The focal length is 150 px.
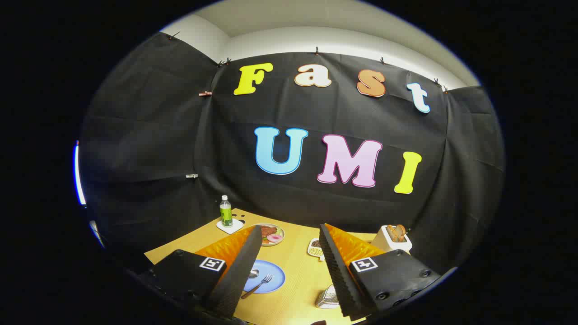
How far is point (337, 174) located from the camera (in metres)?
0.84

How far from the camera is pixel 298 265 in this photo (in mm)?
496

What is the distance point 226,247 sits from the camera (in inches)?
3.75

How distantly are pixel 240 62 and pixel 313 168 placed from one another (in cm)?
118.3

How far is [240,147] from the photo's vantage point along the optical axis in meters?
0.94

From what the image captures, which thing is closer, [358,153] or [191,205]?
[358,153]

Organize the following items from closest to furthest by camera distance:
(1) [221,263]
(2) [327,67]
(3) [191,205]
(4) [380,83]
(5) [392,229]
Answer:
1. (1) [221,263]
2. (5) [392,229]
3. (4) [380,83]
4. (2) [327,67]
5. (3) [191,205]

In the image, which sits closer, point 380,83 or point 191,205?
point 380,83

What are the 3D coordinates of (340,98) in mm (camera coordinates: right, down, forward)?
(295, -496, 786)

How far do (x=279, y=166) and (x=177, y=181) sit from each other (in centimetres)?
74.1

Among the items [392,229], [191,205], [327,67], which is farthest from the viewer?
[191,205]

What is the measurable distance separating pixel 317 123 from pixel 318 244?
0.77m

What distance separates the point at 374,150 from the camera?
0.78m

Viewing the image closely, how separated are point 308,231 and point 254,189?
0.47 m

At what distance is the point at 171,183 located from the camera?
75.6cm

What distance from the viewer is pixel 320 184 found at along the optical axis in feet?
2.86

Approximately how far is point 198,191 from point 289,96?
102.5 cm

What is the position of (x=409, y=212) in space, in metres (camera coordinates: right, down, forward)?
(0.827, 0.359, 0.758)

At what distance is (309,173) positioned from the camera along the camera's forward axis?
2.878ft

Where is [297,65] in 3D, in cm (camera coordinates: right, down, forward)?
(3.8, -84.0, 80.6)

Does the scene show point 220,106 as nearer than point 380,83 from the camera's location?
No

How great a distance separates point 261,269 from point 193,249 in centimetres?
33.2

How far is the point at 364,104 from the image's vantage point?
2.486ft
